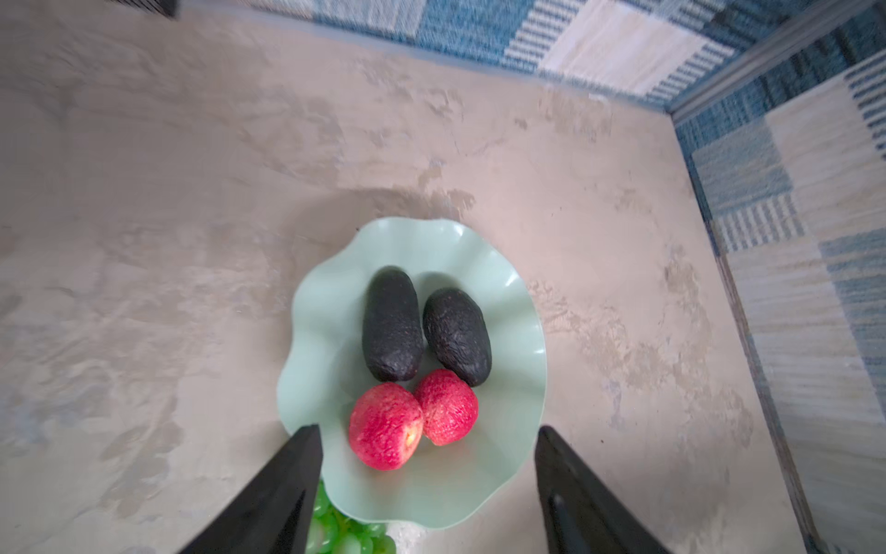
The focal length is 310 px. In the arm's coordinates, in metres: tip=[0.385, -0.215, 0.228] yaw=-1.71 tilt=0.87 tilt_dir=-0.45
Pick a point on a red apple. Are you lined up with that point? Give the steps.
Red apple: pixel (386, 416)
Spot straight below the gripper: (351, 413)
Offset right in the image ≈ 0.021 m
Offset up in the image ≈ -0.001 m
Image right, in the arm's axes = (cos(yaw), sin(yaw)) = (cos(-1.71), sin(-1.71)) = (-0.139, -0.990)
Image up, in the arm's axes = (-sin(yaw), cos(yaw)) = (0.990, -0.139)
Move = offset right * image right + offset up * image up = 0.021 * (-0.139, -0.990) + (-0.001) * (0.990, -0.139) = (-0.004, -0.021) m
Goal = tip + move = (0.385, -0.215) + (-0.004, -0.021) = (0.381, -0.236) m
Distance to move = sqrt((-0.004)^2 + (-0.021)^2) = 0.021 m
Lined up (within 0.02 m)? 0.021 >= 0.02, so no
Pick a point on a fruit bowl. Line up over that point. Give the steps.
Fruit bowl: pixel (447, 479)
Spot straight below the gripper: (351, 413)
Offset right in the image ≈ 0.080 m
Offset up in the image ≈ -0.048 m
Image right, in the arm's axes = (cos(yaw), sin(yaw)) = (cos(-1.71), sin(-1.71)) = (-0.139, -0.990)
Image up, in the arm's axes = (-sin(yaw), cos(yaw)) = (0.990, -0.139)
Move = offset right * image right + offset up * image up = 0.080 * (-0.139, -0.990) + (-0.048) * (0.990, -0.139) = (-0.059, -0.073) m
Goal = tip + move = (0.385, -0.215) + (-0.059, -0.073) = (0.326, -0.288) m
Distance to move = sqrt((-0.059)^2 + (-0.073)^2) = 0.094 m
Lined up to begin with (within 0.02 m)? 0.094 >= 0.02, so no
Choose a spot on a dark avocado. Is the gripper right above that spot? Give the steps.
Dark avocado: pixel (392, 322)
Spot straight below the gripper: (351, 413)
Offset right in the image ≈ 0.029 m
Offset up in the image ≈ 0.067 m
Image right, in the arm's axes = (cos(yaw), sin(yaw)) = (cos(-1.71), sin(-1.71)) = (-0.139, -0.990)
Image up, in the arm's axes = (-sin(yaw), cos(yaw)) = (0.990, -0.139)
Move = offset right * image right + offset up * image up = 0.029 * (-0.139, -0.990) + 0.067 * (0.990, -0.139) = (0.062, -0.038) m
Goal = tip + move = (0.385, -0.215) + (0.062, -0.038) = (0.447, -0.253) m
Distance to move = sqrt(0.062^2 + (-0.038)^2) = 0.073 m
Lined up (within 0.02 m)? 0.073 >= 0.02, so no
